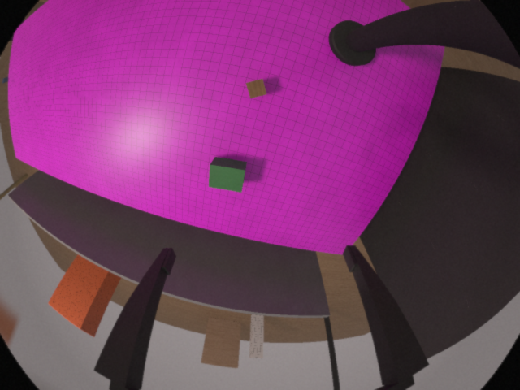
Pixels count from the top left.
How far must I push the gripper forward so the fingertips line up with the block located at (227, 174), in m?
0.227 metres
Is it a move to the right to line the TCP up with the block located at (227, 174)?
nope
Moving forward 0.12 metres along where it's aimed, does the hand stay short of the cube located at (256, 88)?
yep
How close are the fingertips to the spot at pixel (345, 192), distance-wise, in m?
0.350 metres
